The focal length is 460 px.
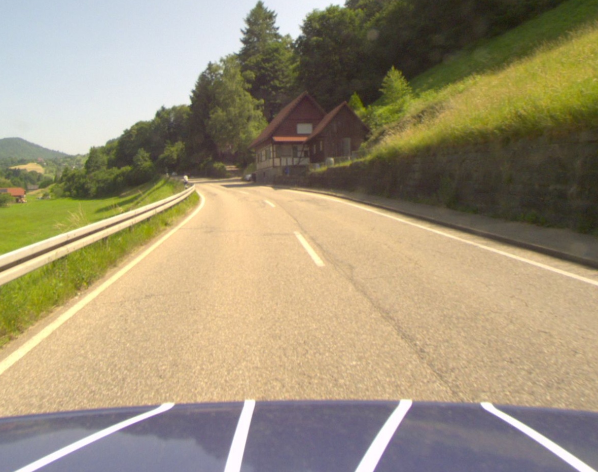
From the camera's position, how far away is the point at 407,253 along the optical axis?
9.04 metres

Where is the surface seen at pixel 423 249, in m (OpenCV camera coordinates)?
(2.35, 0.21, 9.38)

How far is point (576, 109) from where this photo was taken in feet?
32.2

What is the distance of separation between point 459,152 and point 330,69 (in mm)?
51227

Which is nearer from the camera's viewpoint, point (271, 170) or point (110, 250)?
point (110, 250)

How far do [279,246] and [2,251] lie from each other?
58.1m

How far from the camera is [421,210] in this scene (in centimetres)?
1596

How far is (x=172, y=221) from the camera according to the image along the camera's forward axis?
583 inches

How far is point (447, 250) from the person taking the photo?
921 cm

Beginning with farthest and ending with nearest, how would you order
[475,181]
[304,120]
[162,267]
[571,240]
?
[304,120] > [475,181] > [571,240] > [162,267]

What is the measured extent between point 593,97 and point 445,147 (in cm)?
627

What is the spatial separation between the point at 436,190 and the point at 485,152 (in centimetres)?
310

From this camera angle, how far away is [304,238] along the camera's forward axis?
36.3ft

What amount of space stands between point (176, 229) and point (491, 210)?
8753 mm

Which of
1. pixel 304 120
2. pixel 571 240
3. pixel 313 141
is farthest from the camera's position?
pixel 304 120

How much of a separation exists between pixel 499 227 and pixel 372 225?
3.08 m

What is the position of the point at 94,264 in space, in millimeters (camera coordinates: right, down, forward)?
(-3204, 447, 7025)

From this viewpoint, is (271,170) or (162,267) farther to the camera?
(271,170)

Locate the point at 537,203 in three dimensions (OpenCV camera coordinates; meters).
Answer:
(5.26, -0.80, 10.98)

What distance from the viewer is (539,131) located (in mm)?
10986

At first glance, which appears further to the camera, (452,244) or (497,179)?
(497,179)

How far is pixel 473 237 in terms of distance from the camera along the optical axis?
415 inches

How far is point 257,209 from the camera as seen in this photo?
18.8 metres
